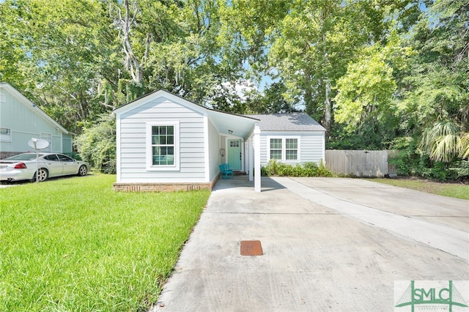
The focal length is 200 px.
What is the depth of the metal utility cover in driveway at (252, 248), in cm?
301.1
